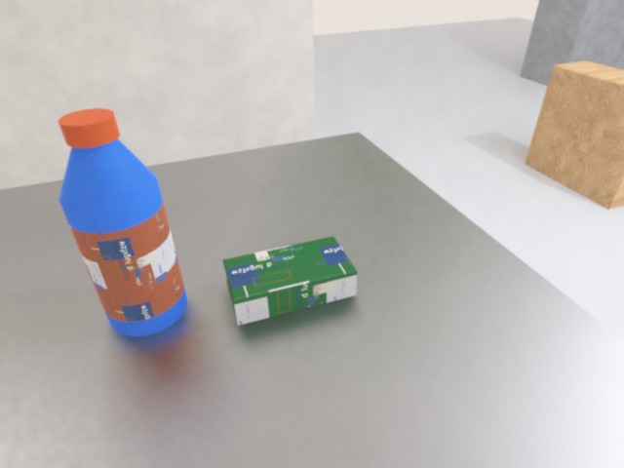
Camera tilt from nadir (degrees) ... 55 degrees
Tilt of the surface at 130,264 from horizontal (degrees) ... 90 degrees
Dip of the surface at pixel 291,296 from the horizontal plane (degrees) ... 90 degrees
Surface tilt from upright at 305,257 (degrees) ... 90 degrees
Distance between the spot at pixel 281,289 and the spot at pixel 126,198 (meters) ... 0.122 m
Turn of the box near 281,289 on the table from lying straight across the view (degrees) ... 19 degrees
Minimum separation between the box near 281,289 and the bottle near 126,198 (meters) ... 0.033 m
